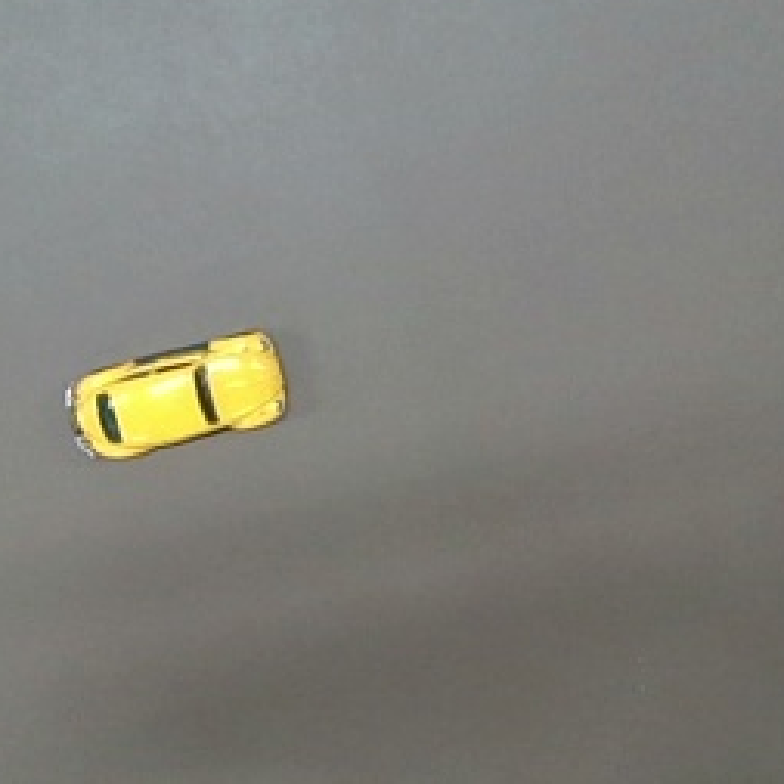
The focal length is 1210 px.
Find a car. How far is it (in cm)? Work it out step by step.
Pixel: (175, 395)
Endpoints: (71, 425), (282, 372)
Size in the image = sqrt((282 - 71)^2 + (425 - 372)^2) = 218 px
Physical size ≈ 10.9 cm
Depth = focal length * physical size / size in the image = 1210 * 10.9 / 218 = 60.5 cm
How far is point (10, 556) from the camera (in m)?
0.638
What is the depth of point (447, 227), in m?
0.615
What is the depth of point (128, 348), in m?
0.621
